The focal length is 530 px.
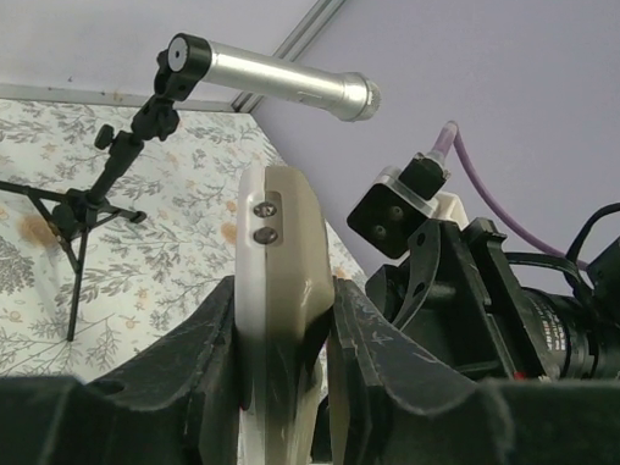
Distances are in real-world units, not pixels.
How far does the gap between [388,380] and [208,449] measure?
0.100 ft

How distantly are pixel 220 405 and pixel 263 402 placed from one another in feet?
0.074

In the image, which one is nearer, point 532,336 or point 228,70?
point 532,336

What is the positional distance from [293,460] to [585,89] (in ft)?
2.437

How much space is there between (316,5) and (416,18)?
171 mm

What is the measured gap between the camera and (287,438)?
0.388ft

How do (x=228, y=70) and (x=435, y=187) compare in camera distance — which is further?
(x=228, y=70)

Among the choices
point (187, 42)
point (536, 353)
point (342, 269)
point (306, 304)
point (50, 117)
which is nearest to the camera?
point (306, 304)

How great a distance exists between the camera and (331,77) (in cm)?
48.2

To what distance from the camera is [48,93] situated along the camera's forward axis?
2.107 feet

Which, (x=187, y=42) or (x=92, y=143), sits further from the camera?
(x=92, y=143)

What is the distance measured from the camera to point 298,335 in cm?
10.8

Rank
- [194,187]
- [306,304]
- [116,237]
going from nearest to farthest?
[306,304] < [116,237] < [194,187]

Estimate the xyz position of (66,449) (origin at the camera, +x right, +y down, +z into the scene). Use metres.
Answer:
(-0.019, 0.017, 0.040)

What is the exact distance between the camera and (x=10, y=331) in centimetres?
43.3

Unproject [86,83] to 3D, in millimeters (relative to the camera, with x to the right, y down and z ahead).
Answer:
(-301, -200, 693)

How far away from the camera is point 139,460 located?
51mm

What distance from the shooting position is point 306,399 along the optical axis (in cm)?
12.0

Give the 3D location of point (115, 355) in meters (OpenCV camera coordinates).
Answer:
(-0.181, 0.115, 0.486)

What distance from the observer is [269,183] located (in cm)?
12.1

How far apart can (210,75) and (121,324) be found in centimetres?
26.3

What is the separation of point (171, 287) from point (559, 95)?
0.580 meters

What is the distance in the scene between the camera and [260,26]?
832mm
